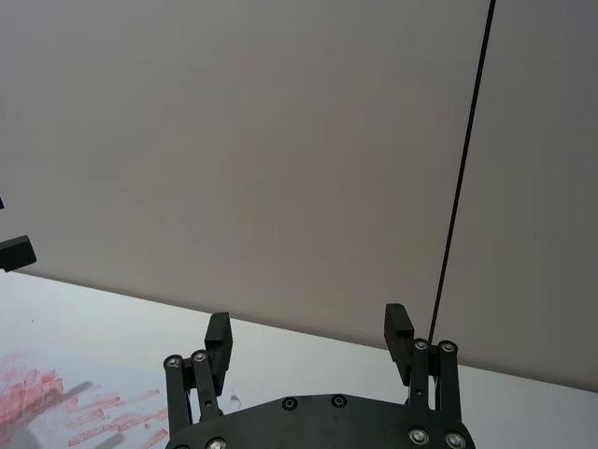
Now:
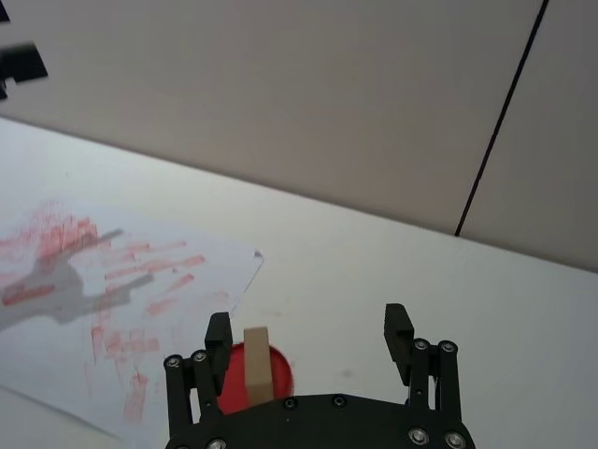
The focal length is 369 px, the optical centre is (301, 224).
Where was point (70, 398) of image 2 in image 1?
out of view
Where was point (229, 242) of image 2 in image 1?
hidden
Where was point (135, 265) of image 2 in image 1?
[103, 423]
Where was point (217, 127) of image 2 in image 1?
[190, 265]
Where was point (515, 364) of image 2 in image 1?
out of view
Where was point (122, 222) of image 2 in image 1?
[91, 372]
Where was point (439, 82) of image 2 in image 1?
[389, 222]
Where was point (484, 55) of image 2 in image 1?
[423, 200]
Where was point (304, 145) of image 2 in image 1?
[273, 279]
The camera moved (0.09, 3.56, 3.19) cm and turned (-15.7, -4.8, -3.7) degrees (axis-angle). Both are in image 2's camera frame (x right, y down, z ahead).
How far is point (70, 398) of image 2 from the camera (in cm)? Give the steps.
In image 1: out of view, so can't triangulate
Depth ≈ 27.1 cm
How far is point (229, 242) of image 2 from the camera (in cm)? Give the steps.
In image 1: hidden, so can't triangulate
Depth ≈ 40.7 cm
